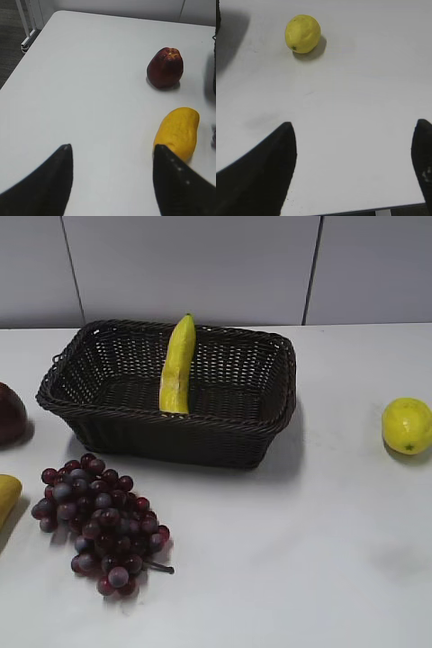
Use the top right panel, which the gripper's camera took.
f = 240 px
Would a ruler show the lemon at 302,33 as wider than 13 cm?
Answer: Nope.
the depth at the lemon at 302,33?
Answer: Depth: 391 mm.
